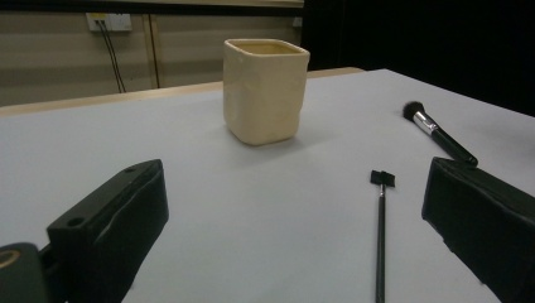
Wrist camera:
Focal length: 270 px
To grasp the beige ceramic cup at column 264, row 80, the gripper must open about 3.7 inches.
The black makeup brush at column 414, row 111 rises 0.9 inches from the table.
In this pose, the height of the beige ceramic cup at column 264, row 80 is 4.3 inches.
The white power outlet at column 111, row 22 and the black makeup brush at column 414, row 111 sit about 51.8 inches from each other.
